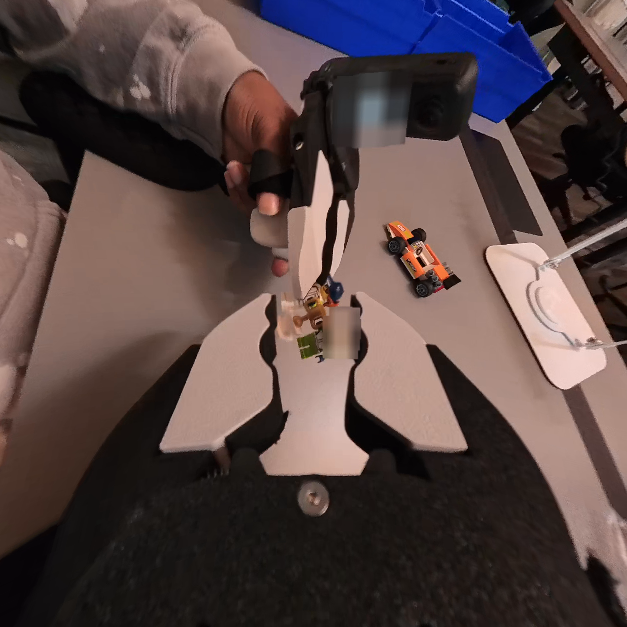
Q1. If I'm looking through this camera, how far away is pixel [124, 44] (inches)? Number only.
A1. 8.0

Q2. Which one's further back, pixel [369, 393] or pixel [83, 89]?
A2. pixel [83, 89]

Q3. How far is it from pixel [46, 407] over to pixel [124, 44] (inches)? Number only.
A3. 10.8

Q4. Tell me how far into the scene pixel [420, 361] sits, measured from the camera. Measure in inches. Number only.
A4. 3.4

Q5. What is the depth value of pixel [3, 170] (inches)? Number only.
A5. 7.1

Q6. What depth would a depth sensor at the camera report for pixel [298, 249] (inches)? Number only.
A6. 6.4

